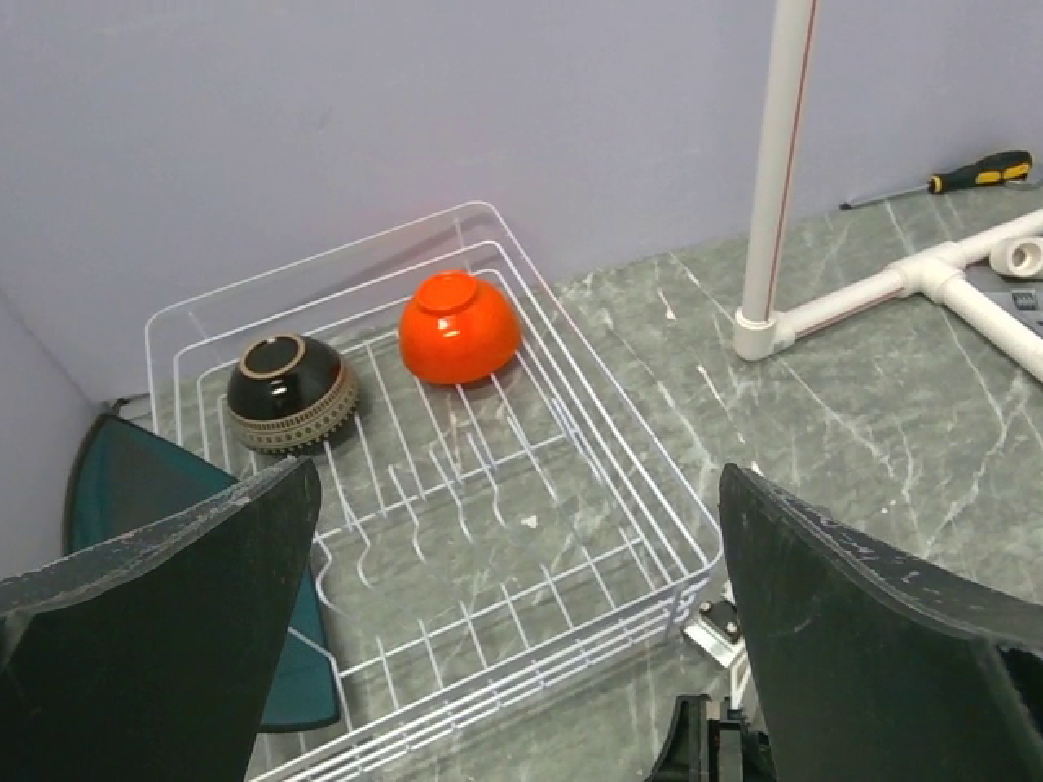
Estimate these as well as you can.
[request] Tell me the width of the orange bowl in the real world.
[reply] around 0.102 m
[request] Looking at this photo, what's the depth of the orange bowl?
[reply] around 0.586 m
